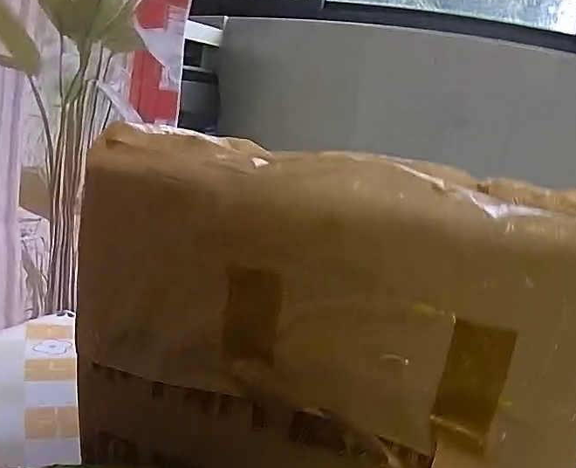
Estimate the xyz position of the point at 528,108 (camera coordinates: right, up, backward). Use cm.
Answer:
(53.5, 30.4, -141.1)

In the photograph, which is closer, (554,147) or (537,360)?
(537,360)

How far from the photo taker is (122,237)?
345mm

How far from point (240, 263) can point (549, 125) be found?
50.11 inches

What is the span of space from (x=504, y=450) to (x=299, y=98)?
4.508ft

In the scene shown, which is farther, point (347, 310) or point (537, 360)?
point (347, 310)

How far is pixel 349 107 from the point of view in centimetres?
154.1

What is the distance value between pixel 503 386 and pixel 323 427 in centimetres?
9.2

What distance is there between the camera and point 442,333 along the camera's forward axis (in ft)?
0.911

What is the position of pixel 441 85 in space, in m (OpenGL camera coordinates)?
(0.344, 0.355, -1.468)

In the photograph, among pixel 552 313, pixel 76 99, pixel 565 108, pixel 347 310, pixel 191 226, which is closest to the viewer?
pixel 552 313

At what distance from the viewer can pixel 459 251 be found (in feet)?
0.884

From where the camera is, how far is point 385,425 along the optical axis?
0.960 feet

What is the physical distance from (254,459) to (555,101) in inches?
51.22

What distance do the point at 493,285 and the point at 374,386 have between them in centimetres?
7.3

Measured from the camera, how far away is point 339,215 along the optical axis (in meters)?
0.287

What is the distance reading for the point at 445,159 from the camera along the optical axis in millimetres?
1484

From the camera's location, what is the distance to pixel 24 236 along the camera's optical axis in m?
0.738

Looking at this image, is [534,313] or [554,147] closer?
[534,313]

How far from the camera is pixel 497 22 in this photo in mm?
1527

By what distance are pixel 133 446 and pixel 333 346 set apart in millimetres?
149

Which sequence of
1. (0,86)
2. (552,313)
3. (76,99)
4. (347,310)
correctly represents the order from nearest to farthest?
(552,313) → (347,310) → (0,86) → (76,99)

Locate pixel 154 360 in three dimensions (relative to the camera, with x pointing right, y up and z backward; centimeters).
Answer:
(-7.3, -6.6, -34.5)
